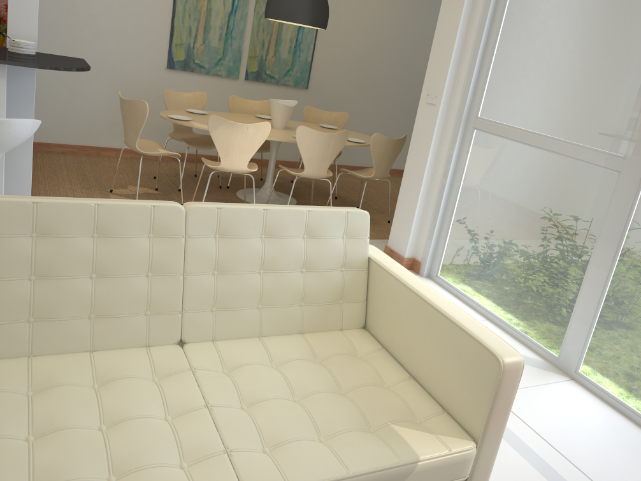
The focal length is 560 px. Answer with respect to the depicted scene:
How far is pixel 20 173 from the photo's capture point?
3.58 meters

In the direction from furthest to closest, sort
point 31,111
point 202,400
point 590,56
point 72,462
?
1. point 31,111
2. point 590,56
3. point 202,400
4. point 72,462

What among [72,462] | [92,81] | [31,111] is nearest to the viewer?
[72,462]

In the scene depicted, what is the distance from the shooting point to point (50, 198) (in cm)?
183

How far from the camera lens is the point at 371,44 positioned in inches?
278

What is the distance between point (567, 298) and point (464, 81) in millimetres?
1652

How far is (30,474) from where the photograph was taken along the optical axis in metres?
1.41

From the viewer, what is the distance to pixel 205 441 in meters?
1.61

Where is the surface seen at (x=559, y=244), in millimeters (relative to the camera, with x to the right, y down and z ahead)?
(1419, 23, 3353)

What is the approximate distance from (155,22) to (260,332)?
15.7 feet

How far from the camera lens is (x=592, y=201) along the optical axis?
316cm

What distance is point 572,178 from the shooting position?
327 centimetres

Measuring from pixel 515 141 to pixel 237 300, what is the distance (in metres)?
2.34

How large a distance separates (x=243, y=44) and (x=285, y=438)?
548 centimetres

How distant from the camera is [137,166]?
5.97m

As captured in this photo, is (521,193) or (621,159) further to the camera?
(521,193)

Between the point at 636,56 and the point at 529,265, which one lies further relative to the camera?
the point at 529,265

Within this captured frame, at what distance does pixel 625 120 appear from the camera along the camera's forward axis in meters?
2.97

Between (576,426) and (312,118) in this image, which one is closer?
(576,426)

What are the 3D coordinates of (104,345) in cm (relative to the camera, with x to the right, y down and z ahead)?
(-72, 35, 192)

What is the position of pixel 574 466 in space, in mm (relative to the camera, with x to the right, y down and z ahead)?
(1111, 986, 2530)

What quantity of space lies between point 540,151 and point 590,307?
98cm

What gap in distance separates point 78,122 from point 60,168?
2.37ft
